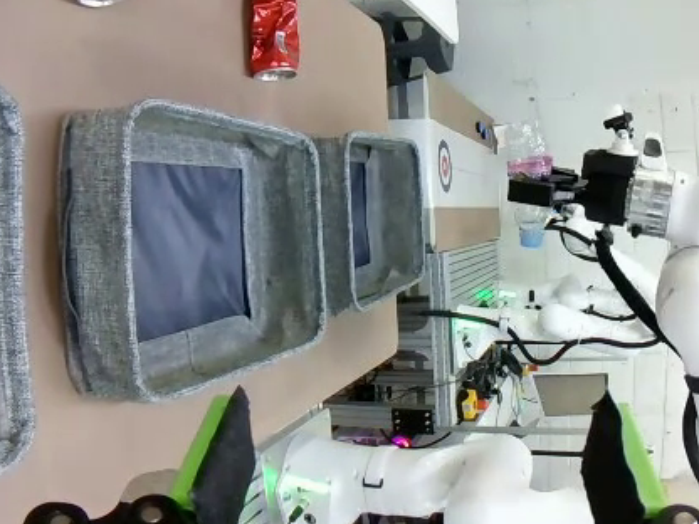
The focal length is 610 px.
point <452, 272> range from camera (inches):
83.0
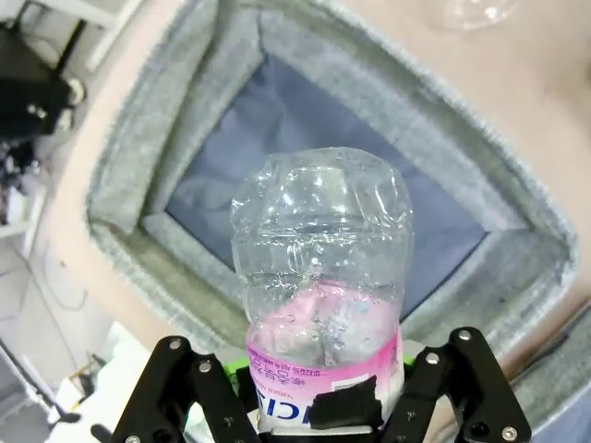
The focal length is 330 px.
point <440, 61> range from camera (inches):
8.4
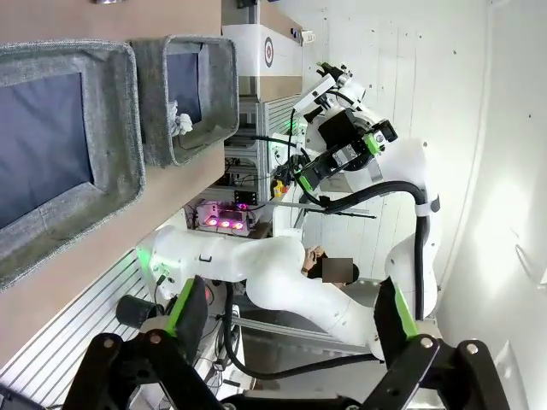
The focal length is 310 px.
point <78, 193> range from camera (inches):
14.7
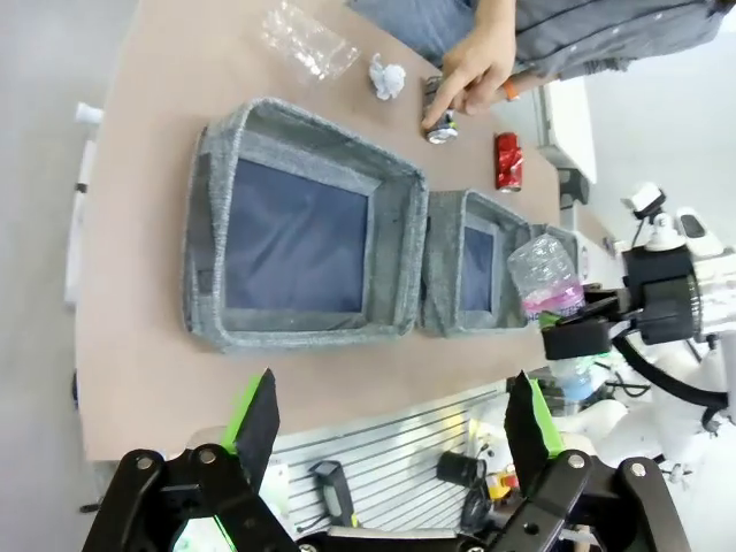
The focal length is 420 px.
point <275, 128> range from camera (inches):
15.7
